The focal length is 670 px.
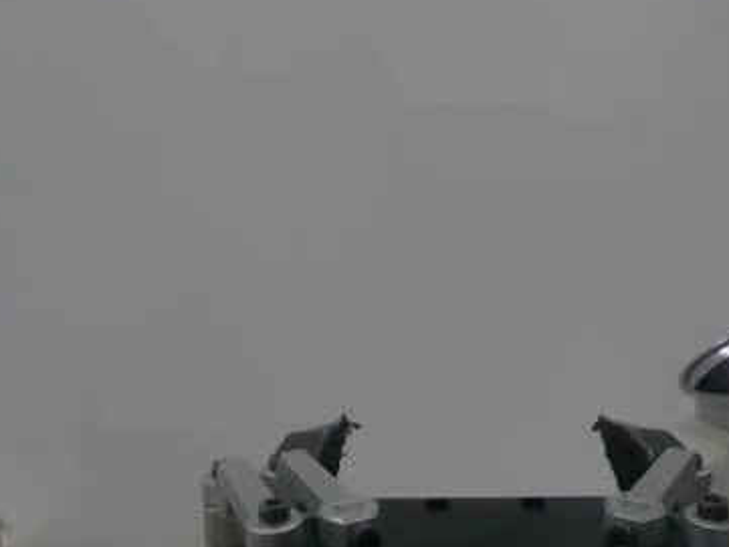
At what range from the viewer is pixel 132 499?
67.1 cm

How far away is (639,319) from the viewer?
25.04 inches

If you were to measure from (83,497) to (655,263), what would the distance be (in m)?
0.608

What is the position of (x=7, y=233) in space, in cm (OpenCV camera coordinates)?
(-34.9, -3.9, 69.4)

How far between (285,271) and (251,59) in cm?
21.1

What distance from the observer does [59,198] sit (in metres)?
0.689

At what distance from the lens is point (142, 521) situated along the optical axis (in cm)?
67.0

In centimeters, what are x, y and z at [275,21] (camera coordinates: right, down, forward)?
(-8.6, -24.8, 66.9)

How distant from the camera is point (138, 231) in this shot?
0.679 metres

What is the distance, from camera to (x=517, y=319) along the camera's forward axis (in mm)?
643

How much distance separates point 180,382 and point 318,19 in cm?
38.1

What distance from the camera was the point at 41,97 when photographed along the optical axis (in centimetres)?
69.3

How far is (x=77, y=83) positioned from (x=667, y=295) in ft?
2.042

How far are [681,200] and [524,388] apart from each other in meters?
0.246

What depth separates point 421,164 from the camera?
653 millimetres

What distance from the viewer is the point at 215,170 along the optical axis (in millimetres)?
672

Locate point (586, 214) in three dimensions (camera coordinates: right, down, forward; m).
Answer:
(0.221, -0.058, 0.641)

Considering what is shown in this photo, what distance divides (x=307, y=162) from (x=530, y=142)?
22.0 cm
